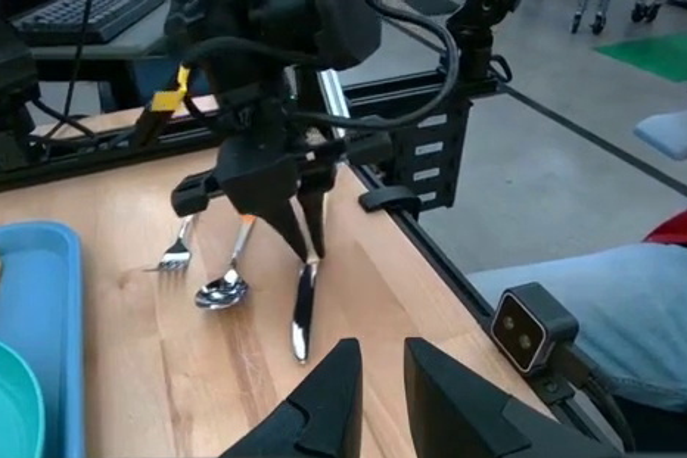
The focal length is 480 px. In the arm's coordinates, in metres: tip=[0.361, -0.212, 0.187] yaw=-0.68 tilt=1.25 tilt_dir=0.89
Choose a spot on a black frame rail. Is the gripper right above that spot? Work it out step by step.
Black frame rail: pixel (445, 271)
Where the gripper would land: below the image
Error right in the image ≈ 0.083 m
Error up in the image ≈ 0.244 m
Image right, in the arm's axes = (cos(yaw), sin(yaw)) = (cos(-0.68), sin(-0.68)) = (0.778, -0.629)
Image up, in the arm's axes = (-sin(yaw), cos(yaw)) = (0.629, 0.778)
Move = error right × image right + error up × image up = 0.083 × (0.778, -0.629) + 0.244 × (0.629, 0.778) = (0.218, 0.138) m
Goal = tip + move = (0.361, -0.212) + (0.218, 0.138) = (0.579, -0.074) m
Distance to move = √(0.218² + 0.138²) = 0.258 m
Lined up (within 0.02 m)? 0.258 ≥ 0.02, so no
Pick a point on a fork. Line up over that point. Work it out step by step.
Fork: pixel (176, 254)
Where the gripper would land: below the image
Error right in the image ≈ -0.156 m
Error up in the image ≈ 0.277 m
Image right, in the arm's axes = (cos(yaw), sin(yaw)) = (cos(-0.68), sin(-0.68)) = (0.778, -0.629)
Image up, in the arm's axes = (-sin(yaw), cos(yaw)) = (0.629, 0.778)
Move = error right × image right + error up × image up = -0.156 × (0.778, -0.629) + 0.277 × (0.629, 0.778) = (0.053, 0.314) m
Goal = tip + move = (0.361, -0.212) + (0.053, 0.314) = (0.414, 0.102) m
Distance to move = √(0.053² + 0.314²) = 0.318 m
Lined up before moving (within 0.02 m)? 0.318 ≥ 0.02, so no
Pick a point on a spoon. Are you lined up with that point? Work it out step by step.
Spoon: pixel (223, 292)
Where the gripper would land: below the image
Error right in the image ≈ -0.101 m
Error up in the image ≈ 0.218 m
Image right, in the arm's axes = (cos(yaw), sin(yaw)) = (cos(-0.68), sin(-0.68)) = (0.778, -0.629)
Image up, in the arm's axes = (-sin(yaw), cos(yaw)) = (0.629, 0.778)
Move = error right × image right + error up × image up = -0.101 × (0.778, -0.629) + 0.218 × (0.629, 0.778) = (0.059, 0.233) m
Goal = tip + move = (0.361, -0.212) + (0.059, 0.233) = (0.420, 0.021) m
Distance to move = √(0.059² + 0.233²) = 0.240 m
Lined up (within 0.02 m)? 0.240 ≥ 0.02, so no
